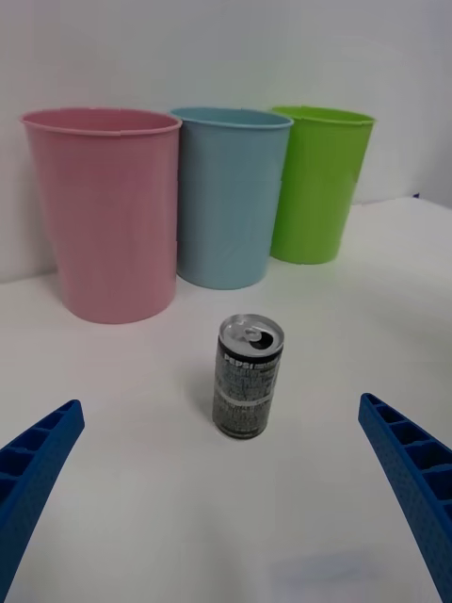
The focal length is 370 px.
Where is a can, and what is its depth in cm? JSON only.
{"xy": [249, 377], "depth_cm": 28.6}
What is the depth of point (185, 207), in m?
0.485
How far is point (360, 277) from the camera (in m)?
0.593
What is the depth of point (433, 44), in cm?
73.9
